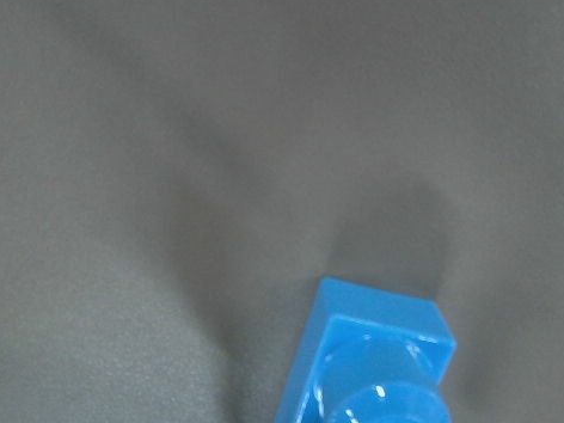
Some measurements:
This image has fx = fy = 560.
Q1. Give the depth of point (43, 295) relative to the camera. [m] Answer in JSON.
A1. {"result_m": 0.15}

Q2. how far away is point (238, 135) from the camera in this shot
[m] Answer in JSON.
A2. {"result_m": 0.13}

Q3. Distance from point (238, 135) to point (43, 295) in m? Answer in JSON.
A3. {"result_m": 0.07}

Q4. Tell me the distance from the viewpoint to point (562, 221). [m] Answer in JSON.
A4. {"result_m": 0.14}

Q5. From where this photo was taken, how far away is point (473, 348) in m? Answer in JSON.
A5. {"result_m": 0.16}

